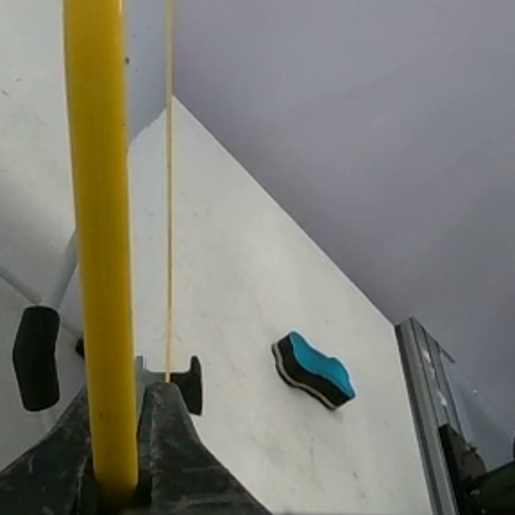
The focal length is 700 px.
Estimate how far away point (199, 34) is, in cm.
72.6
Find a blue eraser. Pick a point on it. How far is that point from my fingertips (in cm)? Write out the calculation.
Where the fingertips would meet: pixel (133, 397), depth ≈ 14.9 cm
Blue eraser: pixel (304, 369), depth ≈ 50.6 cm
Ahead = object depth - fingertip depth = 50.6 - 14.9 = 35.7 cm
Right of the fingertips ≈ 11.1 cm
Down from the fingertips ≈ 2.0 cm
Total distance = sqrt(ahead^2 + right^2 + down^2) = sqrt(35.7^2 + 11.1^2 + 2.0^2) = 37.4 cm
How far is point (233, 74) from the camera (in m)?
0.74
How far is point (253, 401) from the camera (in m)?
0.46
